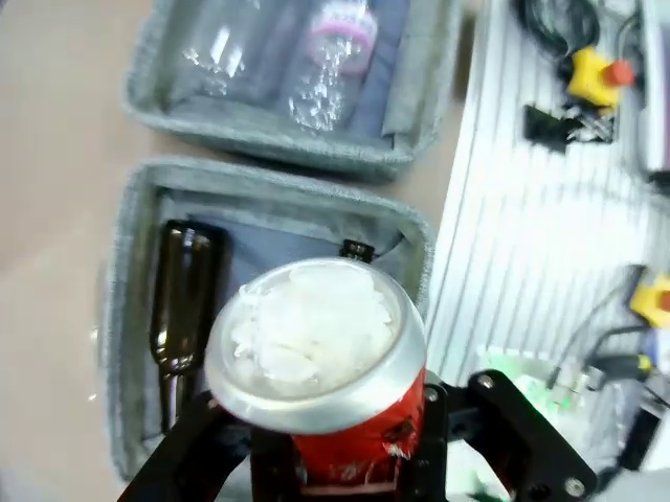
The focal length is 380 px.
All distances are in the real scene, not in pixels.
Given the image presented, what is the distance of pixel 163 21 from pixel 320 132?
15.3cm

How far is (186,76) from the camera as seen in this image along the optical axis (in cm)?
25.4

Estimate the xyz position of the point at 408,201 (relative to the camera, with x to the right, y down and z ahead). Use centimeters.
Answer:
(6.4, -4.8, 32.4)

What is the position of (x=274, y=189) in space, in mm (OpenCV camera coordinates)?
(-41, -45, 252)

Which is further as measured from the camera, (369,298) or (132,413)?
(132,413)

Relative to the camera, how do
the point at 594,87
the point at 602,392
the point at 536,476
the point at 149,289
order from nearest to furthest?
the point at 536,476, the point at 149,289, the point at 594,87, the point at 602,392

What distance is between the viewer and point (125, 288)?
0.836 feet

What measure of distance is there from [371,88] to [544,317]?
40.1 centimetres

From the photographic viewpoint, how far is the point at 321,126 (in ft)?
0.880

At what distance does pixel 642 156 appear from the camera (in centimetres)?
46.8

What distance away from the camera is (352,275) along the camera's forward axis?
0.307ft

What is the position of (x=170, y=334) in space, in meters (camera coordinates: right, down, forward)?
(-0.129, 0.060, 0.273)

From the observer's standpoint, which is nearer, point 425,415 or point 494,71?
point 425,415

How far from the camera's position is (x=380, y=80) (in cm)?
30.8

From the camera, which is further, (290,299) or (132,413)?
(132,413)

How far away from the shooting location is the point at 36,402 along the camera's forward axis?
31.8 centimetres

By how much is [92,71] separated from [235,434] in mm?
374

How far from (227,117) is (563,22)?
0.548 metres

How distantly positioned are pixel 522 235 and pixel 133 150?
482 millimetres

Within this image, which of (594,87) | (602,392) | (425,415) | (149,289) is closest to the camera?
(425,415)

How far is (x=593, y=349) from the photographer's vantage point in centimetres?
49.9

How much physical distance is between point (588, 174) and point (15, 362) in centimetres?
81.2

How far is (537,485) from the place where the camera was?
0.219 ft
